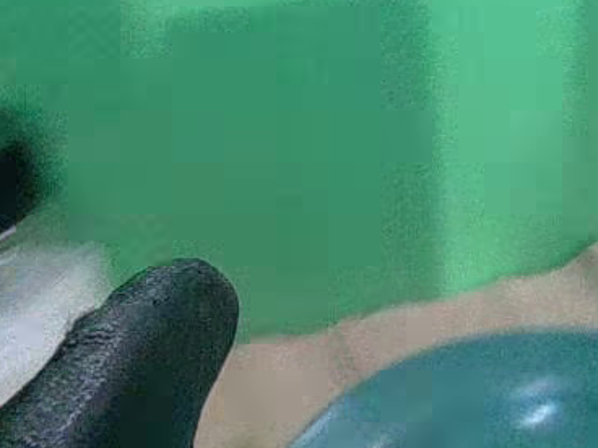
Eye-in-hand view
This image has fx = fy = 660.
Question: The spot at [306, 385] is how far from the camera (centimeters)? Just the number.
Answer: 33.8

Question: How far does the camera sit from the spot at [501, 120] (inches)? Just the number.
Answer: 13.8

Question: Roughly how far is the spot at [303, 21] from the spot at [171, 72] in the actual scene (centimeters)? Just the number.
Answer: 6.5

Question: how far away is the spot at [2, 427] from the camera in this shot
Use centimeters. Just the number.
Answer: 6.5

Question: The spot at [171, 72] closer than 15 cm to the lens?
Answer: No.

